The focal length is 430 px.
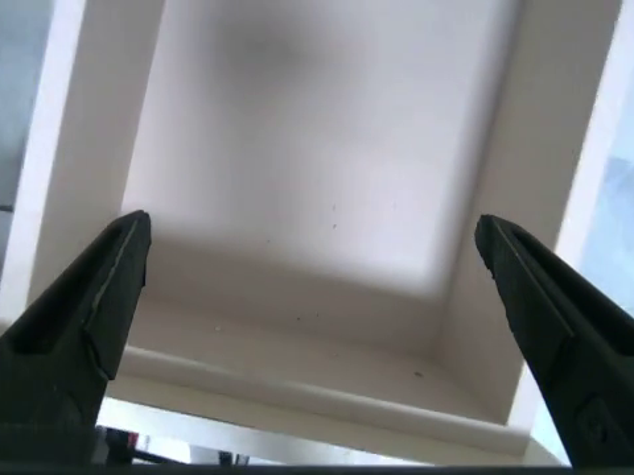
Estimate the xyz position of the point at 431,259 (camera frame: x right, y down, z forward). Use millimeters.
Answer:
(103, 20, 399)

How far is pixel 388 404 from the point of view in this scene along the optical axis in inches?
10.35

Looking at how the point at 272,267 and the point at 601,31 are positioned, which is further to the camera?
the point at 272,267

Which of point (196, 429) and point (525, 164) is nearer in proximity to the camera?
point (196, 429)

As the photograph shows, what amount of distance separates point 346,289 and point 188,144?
0.639ft

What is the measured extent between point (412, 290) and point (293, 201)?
13.7 centimetres

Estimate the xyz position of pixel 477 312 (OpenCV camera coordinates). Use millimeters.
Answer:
(125, 59, 346)

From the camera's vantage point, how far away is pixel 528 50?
0.356 metres

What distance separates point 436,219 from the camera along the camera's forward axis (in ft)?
1.301

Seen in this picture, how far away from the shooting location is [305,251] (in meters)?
0.394

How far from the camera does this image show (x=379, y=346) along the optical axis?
0.399 m

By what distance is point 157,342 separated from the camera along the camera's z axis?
0.877ft

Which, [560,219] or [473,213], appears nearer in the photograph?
[560,219]

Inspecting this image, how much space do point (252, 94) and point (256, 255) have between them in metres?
0.143

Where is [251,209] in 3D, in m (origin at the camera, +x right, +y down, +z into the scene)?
(-0.060, -0.026, 0.386)

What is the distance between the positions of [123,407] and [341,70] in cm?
30.8

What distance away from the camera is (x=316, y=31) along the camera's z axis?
36.9 cm

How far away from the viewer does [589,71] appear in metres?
0.279

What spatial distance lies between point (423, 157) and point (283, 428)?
262 millimetres

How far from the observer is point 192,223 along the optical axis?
383 mm

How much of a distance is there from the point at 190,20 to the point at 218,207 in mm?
164
